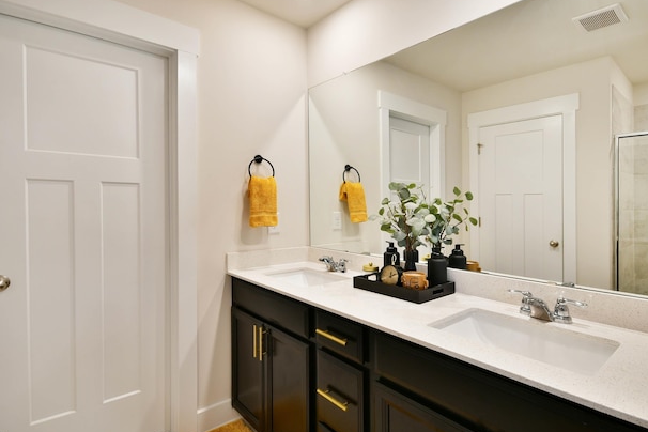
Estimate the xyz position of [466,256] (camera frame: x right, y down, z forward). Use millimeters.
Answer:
(638, 179, 1583)

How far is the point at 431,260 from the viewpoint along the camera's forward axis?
1538mm

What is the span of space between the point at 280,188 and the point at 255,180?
23cm

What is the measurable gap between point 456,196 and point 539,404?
970mm

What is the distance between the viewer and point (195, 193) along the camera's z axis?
189 centimetres

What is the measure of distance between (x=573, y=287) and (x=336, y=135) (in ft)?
4.90

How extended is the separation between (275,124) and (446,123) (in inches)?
42.2

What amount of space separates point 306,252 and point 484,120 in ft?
4.46

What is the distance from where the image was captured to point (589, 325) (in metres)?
1.15

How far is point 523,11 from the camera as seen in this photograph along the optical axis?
4.49 ft

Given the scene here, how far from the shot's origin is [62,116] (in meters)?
1.62

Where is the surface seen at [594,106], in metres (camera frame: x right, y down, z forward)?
(0.94, -0.38, 1.22)

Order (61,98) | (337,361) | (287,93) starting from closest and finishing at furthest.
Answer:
(337,361)
(61,98)
(287,93)

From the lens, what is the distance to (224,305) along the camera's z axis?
2.05 meters

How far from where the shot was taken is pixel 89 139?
1681 mm

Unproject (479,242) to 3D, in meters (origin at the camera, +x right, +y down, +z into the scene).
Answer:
(0.68, 0.11, 1.55)

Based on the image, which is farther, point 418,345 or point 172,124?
point 172,124

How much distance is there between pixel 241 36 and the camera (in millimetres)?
2080

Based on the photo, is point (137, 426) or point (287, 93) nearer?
point (137, 426)

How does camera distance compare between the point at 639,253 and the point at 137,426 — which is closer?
the point at 639,253

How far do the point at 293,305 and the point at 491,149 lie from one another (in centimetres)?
107

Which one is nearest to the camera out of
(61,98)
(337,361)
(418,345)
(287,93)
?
(418,345)

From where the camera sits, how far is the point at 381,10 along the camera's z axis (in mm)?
1885
